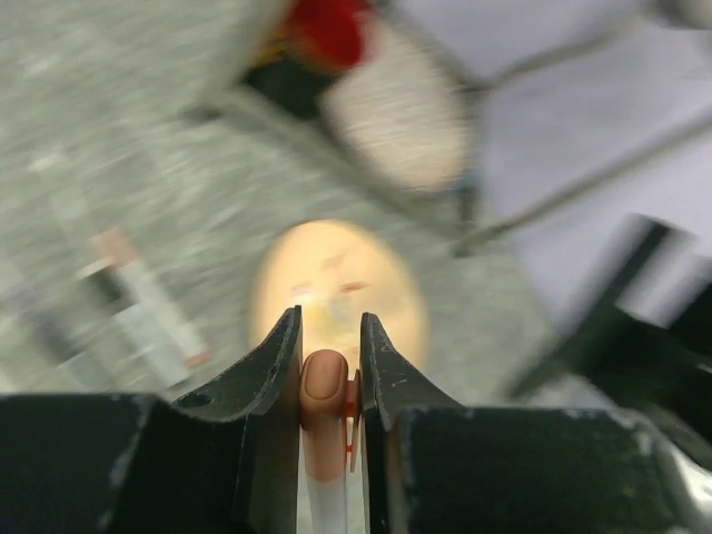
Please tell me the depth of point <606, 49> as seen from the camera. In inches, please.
23.9 inches.

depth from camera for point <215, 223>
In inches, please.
16.1 inches.

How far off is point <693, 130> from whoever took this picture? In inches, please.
22.2 inches.

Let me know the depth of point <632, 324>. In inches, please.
9.4 inches.

